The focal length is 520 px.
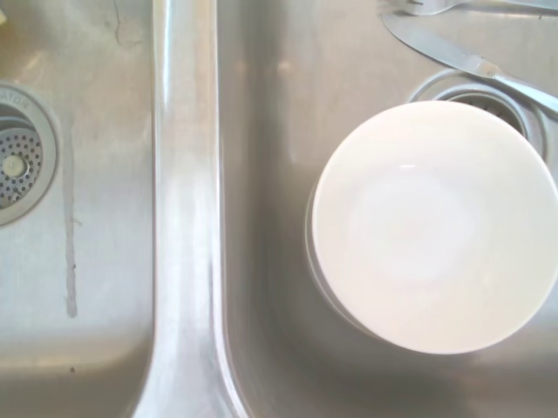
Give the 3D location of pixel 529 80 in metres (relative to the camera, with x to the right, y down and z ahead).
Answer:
(0.179, -0.097, 0.388)

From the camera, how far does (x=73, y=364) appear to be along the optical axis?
0.379 metres

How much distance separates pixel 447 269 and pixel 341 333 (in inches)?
4.71

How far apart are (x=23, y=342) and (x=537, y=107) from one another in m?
0.409

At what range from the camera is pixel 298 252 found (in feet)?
1.230

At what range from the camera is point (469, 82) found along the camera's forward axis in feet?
1.265

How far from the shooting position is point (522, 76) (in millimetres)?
388

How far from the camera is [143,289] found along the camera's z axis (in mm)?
382

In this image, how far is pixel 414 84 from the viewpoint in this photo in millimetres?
386

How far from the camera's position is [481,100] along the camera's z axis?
386 mm

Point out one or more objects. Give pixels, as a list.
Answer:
- white bowl [432,225]

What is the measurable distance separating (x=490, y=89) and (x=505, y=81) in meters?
0.012

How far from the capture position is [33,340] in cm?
37.8

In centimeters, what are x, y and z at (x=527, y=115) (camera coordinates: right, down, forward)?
(17.6, -7.1, 38.6)
